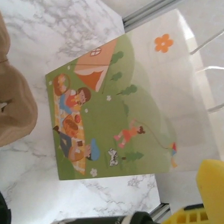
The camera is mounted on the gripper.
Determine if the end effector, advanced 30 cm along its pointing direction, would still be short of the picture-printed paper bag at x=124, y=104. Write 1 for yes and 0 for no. 0
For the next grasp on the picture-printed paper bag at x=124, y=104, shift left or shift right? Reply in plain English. Right, that's it.
